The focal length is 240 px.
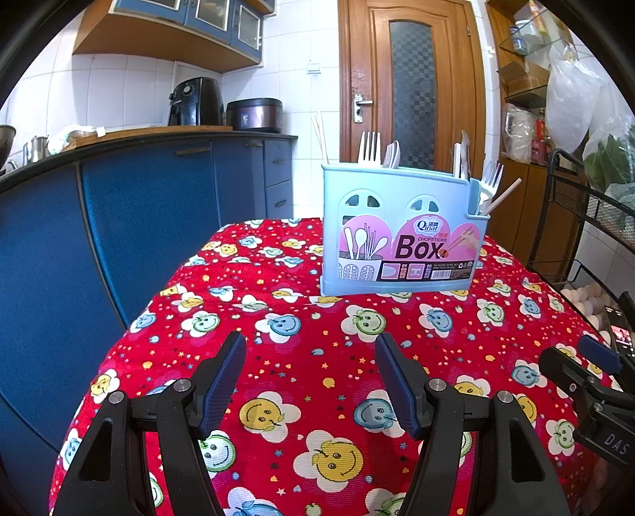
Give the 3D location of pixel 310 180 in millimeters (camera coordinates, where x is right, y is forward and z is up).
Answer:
(-12, 1429, 560)

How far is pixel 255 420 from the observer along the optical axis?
13.3 cm

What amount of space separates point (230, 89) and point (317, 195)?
38.01 inches

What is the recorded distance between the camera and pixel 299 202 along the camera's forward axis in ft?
4.960

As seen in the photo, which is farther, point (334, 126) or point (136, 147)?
point (334, 126)

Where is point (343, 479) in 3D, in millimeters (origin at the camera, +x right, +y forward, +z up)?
(17, 99, -114)

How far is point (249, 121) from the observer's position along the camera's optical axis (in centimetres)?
103.5

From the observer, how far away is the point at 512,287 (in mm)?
241

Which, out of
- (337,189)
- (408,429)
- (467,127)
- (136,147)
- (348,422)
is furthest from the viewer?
(467,127)

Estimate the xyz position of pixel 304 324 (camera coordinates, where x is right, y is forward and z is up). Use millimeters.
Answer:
(-8, 210, -45)

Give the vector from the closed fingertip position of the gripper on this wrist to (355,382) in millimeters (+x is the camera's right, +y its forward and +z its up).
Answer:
(31, 33, -45)

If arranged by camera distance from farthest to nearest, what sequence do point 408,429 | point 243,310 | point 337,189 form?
point 243,310, point 337,189, point 408,429

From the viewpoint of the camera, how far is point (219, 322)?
0.692 feet

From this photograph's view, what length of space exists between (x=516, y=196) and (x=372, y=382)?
3.814 ft

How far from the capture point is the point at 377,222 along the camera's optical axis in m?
0.218

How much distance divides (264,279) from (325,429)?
20.7 centimetres

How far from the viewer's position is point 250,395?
0.150 metres

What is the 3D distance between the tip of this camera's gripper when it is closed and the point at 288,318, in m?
0.085

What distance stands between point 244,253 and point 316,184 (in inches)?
46.50

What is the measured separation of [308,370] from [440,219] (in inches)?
7.20

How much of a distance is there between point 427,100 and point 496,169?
48.70 inches

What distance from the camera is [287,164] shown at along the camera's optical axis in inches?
51.87

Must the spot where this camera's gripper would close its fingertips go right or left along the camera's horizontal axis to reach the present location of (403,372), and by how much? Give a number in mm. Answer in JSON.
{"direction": "right", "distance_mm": 34}

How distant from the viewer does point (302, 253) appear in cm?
37.2

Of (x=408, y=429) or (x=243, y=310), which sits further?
(x=243, y=310)

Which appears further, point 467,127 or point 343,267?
point 467,127

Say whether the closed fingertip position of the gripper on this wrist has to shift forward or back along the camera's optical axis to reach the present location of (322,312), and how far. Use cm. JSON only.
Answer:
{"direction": "forward", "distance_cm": 9.1}
